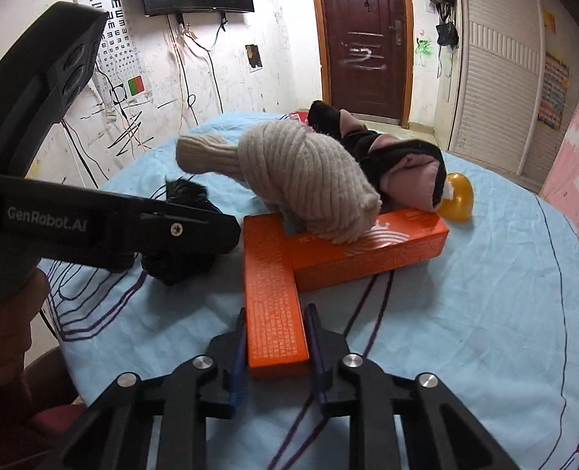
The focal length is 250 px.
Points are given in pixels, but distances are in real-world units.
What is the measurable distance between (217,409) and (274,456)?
0.046 m

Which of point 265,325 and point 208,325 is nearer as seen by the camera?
point 265,325

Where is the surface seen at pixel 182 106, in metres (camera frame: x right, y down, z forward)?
(-0.496, -0.625, 1.007)

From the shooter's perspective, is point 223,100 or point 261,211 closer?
point 261,211

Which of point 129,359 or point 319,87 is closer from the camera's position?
point 129,359

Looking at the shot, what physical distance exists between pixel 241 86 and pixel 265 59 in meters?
0.484

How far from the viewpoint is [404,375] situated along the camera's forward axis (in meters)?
0.098

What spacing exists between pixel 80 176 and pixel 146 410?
86.9cm

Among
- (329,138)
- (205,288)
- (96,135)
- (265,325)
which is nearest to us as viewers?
(265,325)

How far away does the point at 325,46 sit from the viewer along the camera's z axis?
74.85 inches

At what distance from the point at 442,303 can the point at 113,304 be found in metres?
0.211

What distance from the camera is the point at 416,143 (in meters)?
0.126

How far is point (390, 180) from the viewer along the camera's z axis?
138mm

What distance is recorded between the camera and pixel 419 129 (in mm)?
2164

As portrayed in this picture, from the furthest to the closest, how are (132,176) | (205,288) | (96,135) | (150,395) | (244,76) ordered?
(244,76) > (96,135) > (132,176) > (205,288) > (150,395)

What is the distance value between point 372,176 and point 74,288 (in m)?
0.236

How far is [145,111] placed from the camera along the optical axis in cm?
82.4

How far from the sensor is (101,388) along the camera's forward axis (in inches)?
3.57

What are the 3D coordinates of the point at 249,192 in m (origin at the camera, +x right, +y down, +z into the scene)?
(-0.034, -0.037, 0.214)

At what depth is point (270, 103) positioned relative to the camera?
189.0cm

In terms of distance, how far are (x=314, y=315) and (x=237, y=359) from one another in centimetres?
4.0

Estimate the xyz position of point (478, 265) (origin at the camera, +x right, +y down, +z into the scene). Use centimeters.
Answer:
(13.6, 1.9, 14.2)

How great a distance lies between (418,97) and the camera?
195.7 centimetres
